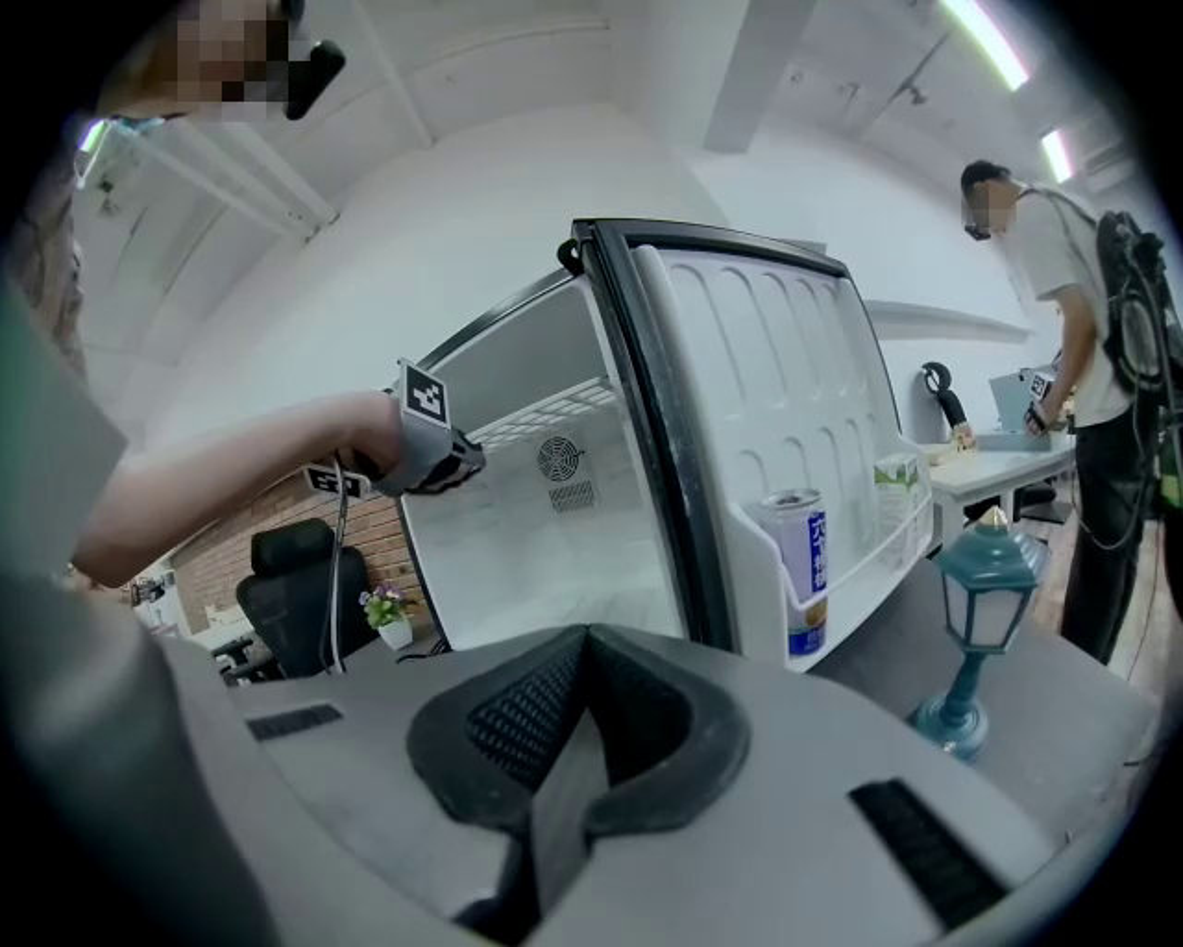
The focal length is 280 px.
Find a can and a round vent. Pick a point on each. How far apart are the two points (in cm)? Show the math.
Can: at (790, 518), depth ≈ 17.0 cm
Round vent: at (557, 455), depth ≈ 50.3 cm
Difference in the image plane ≈ 21.4 cm
Depth difference = 50.3 − 17.0 = 33.3 cm
Total distance = √(difference in the image plane² + depth difference²) = √(21.4² + 33.3²) = 39.6 cm
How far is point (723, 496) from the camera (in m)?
0.193
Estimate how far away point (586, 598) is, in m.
0.486
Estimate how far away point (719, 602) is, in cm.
19.8
